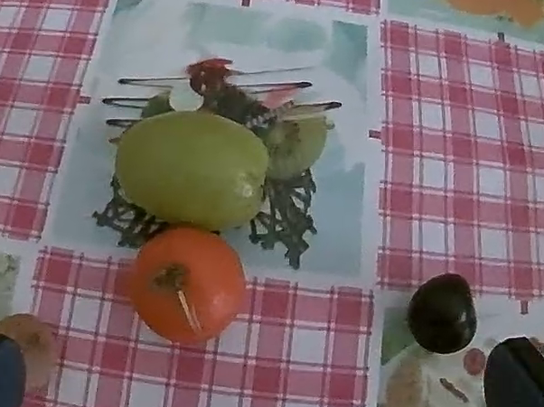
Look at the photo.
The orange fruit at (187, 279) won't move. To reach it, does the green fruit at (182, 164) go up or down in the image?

Down.

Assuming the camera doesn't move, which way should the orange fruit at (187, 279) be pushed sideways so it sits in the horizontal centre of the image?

Right.

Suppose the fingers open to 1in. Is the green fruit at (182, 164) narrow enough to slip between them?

No.

